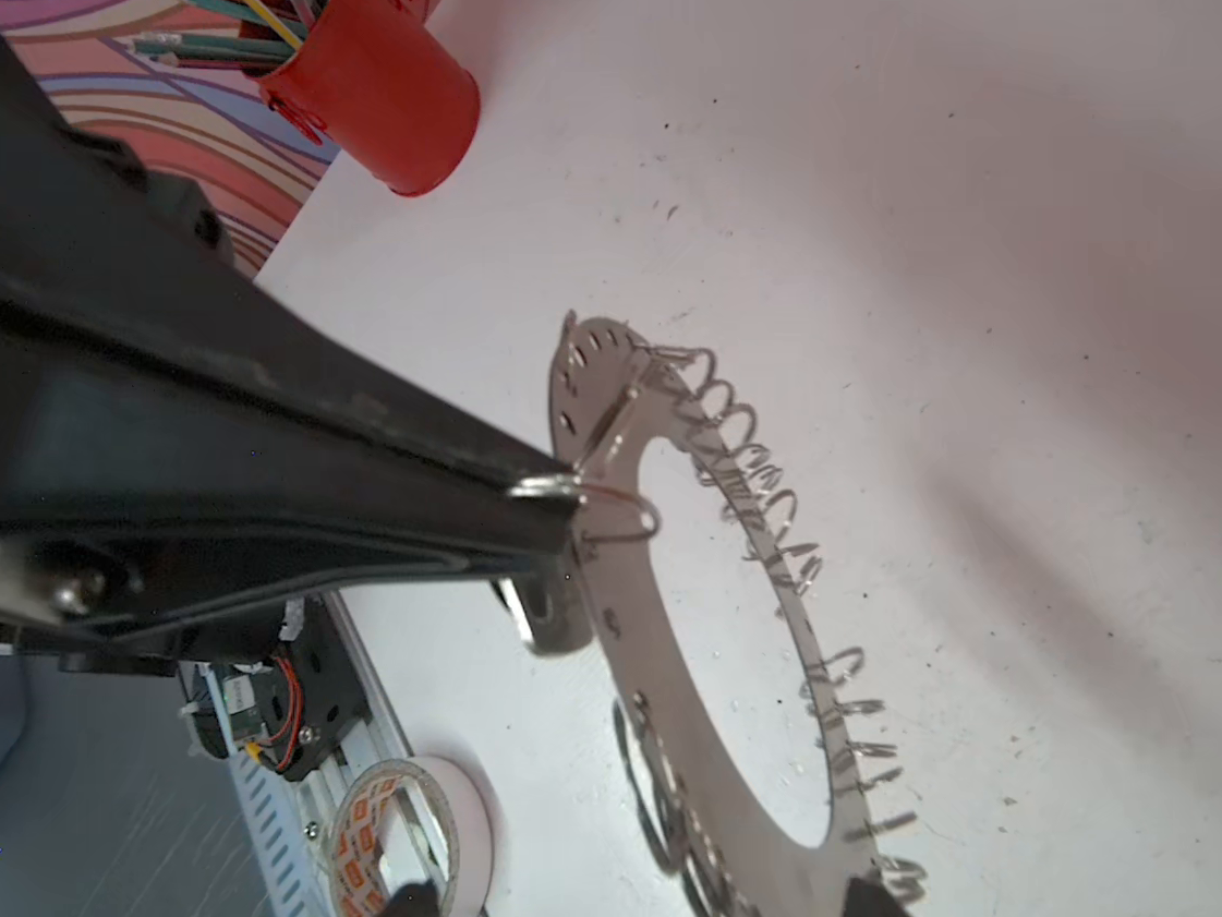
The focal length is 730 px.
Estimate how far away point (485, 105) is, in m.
0.494
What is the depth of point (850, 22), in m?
0.368
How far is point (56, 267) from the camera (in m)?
0.074
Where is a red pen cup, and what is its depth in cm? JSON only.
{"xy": [367, 86], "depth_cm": 43.4}
